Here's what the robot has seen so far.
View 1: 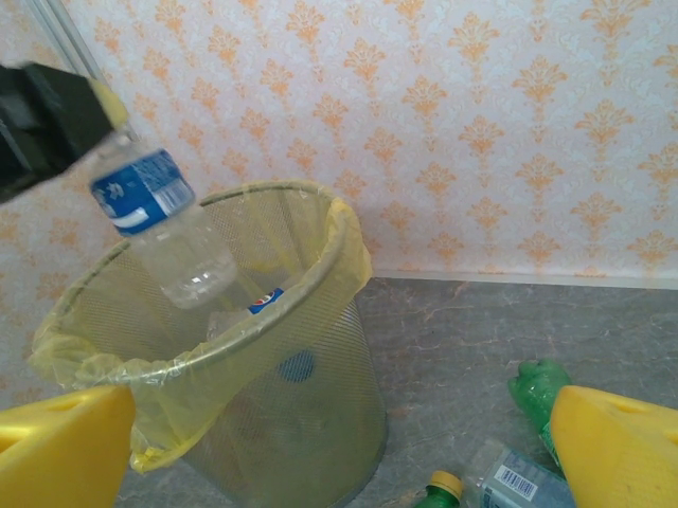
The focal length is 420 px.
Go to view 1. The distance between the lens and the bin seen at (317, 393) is 13.2 inches.
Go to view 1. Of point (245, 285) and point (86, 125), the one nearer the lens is point (86, 125).
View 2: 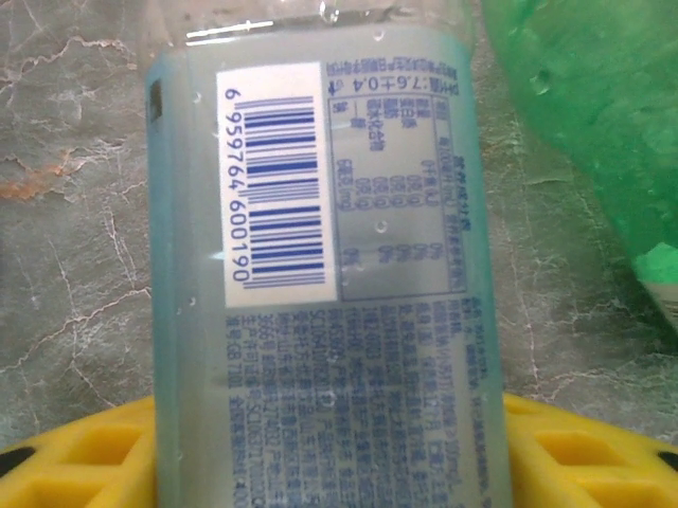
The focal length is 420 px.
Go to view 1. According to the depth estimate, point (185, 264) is 12.8 inches from the camera.
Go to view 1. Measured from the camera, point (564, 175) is 21.8 inches away.
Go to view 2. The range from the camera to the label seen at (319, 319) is 2.2 inches.
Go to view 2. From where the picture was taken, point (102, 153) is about 4.8 inches away.
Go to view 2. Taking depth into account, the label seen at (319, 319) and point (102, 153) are 4.0 inches apart.
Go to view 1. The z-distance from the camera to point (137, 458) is 13.0 inches.
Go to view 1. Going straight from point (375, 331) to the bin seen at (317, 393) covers 11.7 inches.
